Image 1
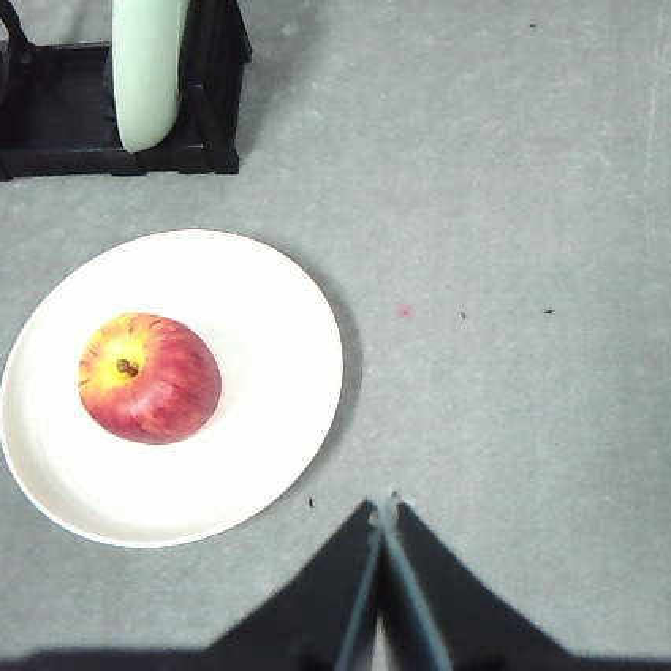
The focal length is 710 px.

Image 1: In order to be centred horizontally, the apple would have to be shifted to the right.
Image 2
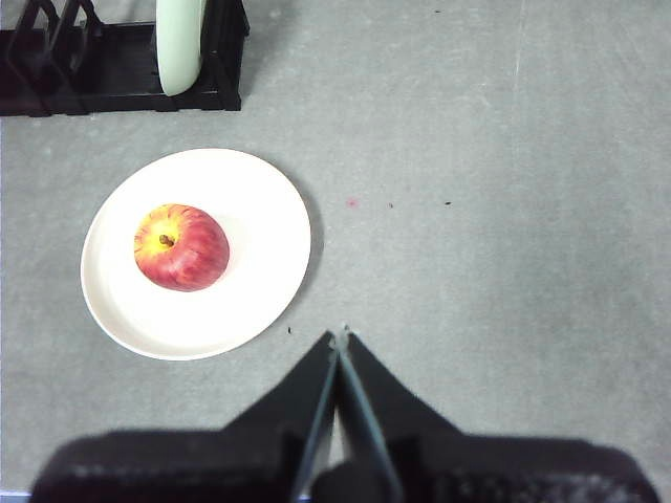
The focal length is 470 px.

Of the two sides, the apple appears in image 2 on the left.
